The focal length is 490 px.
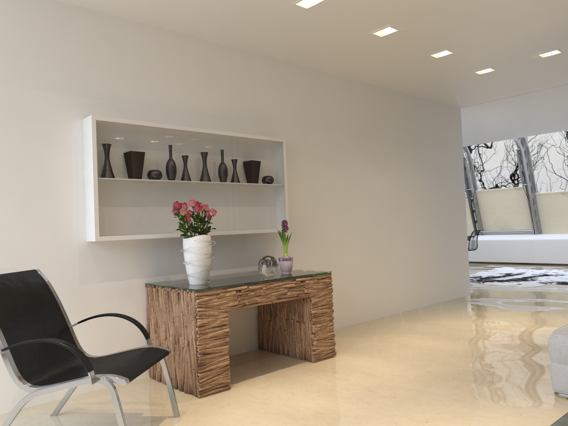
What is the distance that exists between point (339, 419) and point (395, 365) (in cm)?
120

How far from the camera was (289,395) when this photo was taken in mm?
3399

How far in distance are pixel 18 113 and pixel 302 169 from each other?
9.03 feet

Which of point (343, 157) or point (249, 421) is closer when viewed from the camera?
point (249, 421)

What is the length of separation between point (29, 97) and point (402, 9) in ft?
9.65

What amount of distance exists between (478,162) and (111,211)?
441 inches

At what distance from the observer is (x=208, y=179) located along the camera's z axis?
13.9ft

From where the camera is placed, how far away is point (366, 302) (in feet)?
19.3

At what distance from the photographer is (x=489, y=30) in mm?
4560

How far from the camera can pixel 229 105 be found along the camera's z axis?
4651mm

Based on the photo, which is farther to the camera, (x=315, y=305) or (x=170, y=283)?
(x=315, y=305)

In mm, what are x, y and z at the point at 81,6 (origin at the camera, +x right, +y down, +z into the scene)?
(-1542, -1571, 3740)

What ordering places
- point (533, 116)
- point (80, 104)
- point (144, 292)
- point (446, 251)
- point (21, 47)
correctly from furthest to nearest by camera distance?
point (533, 116) → point (446, 251) → point (144, 292) → point (80, 104) → point (21, 47)

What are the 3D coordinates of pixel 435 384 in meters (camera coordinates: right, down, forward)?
(1.08, 1.22, 3.50)

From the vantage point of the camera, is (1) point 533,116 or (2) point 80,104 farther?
(1) point 533,116

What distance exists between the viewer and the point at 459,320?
5666 millimetres

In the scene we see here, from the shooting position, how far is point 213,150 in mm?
4301

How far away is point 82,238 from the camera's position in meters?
3.67

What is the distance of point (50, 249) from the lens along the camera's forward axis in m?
3.52

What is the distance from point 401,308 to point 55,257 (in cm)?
434

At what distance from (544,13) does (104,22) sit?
367 cm

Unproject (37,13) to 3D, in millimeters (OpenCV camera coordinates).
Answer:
(-1769, -1434, 3537)

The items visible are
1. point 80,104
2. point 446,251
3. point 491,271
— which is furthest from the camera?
point 491,271
